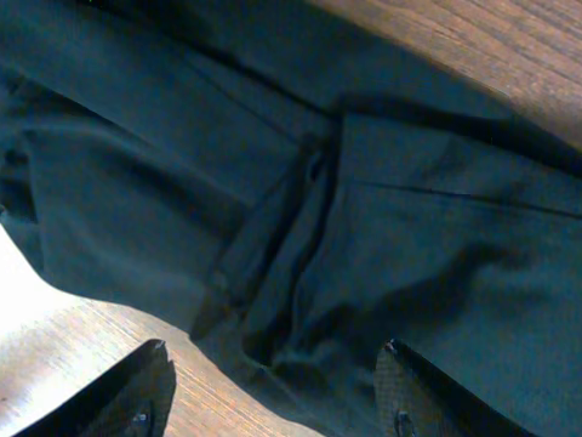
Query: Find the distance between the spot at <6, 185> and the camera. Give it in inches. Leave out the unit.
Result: 9.8
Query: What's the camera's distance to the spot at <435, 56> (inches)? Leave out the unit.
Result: 6.8
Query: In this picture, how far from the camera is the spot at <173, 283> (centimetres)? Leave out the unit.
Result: 22.7
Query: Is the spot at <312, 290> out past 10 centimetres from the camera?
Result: Yes
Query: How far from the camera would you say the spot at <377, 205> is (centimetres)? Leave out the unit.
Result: 19.2
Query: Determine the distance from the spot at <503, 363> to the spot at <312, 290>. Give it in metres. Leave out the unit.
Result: 0.096
